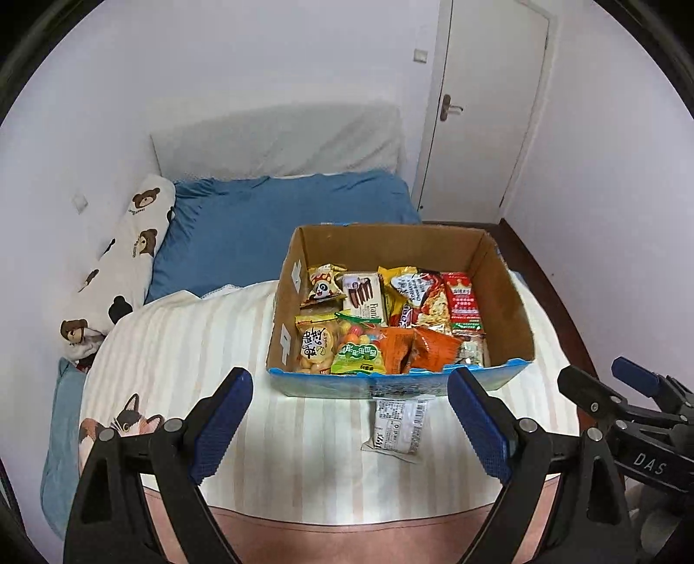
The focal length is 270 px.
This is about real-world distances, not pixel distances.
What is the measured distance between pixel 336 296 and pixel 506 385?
313 mm

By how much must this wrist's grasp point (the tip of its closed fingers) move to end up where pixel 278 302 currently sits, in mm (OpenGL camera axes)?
(-95, 23, -216)

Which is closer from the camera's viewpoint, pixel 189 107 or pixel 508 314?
pixel 508 314

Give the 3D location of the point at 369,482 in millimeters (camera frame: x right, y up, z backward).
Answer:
(26, -248, -285)

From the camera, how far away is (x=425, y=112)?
1304mm

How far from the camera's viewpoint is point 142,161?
3.537 feet

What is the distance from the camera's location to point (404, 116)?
1329mm

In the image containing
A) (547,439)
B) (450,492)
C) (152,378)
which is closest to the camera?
(547,439)

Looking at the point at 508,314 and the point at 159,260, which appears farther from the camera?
the point at 159,260

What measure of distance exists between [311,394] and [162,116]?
1.784 metres

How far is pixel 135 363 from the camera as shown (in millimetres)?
344

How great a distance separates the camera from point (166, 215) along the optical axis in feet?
3.511

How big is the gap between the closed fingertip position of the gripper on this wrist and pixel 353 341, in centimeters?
21.2

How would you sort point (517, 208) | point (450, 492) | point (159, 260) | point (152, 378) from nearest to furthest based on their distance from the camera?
point (450, 492)
point (152, 378)
point (159, 260)
point (517, 208)

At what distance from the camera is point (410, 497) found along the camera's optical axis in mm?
269

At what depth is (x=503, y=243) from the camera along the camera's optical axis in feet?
6.011

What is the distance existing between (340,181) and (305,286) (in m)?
1.105

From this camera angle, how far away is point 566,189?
121.2cm

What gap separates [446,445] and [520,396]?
0.486 ft

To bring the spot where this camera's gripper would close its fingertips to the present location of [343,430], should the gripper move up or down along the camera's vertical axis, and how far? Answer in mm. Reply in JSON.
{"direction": "down", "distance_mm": 152}

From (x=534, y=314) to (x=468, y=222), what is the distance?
1.759 m

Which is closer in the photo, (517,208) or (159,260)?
(159,260)

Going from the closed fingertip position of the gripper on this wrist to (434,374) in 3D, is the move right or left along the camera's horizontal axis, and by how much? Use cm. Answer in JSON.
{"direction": "right", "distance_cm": 9.5}

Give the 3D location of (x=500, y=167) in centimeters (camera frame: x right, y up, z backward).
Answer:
(112.0, 93.9, -158.2)

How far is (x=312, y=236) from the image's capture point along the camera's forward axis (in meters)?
0.440

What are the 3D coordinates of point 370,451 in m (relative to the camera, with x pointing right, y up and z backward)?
(0.027, -0.212, -0.311)

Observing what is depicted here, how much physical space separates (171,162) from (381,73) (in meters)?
1.390
